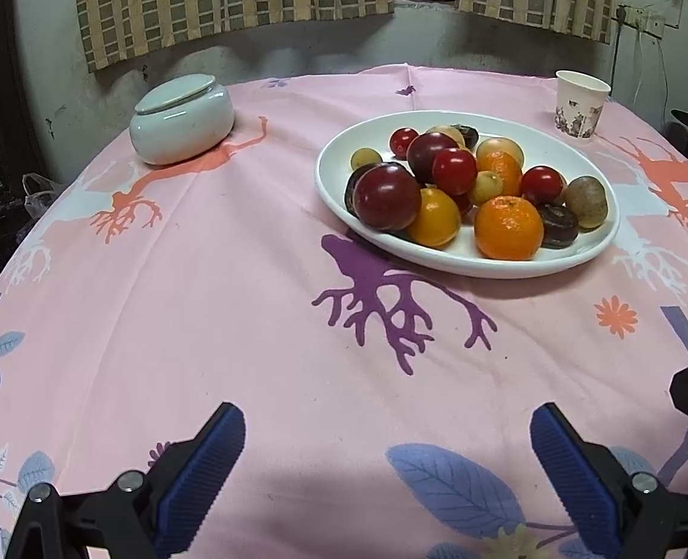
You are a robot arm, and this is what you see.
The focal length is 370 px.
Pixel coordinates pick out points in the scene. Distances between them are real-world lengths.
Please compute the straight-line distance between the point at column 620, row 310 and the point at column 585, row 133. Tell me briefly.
Roughly 0.285 m.
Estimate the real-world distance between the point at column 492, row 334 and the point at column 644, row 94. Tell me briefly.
Best guess: 1.313 m.
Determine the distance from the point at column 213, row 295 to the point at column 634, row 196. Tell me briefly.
Roughly 0.400 m.
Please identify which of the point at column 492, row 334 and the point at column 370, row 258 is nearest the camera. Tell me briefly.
the point at column 492, row 334
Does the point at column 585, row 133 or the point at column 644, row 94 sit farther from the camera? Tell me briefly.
The point at column 644, row 94 is more distant.
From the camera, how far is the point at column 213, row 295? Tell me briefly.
The depth is 0.239 m.
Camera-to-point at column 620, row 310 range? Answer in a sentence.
The camera is 0.199 m from the point at column 620, row 310.
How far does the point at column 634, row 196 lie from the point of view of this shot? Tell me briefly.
That's 0.286 m.
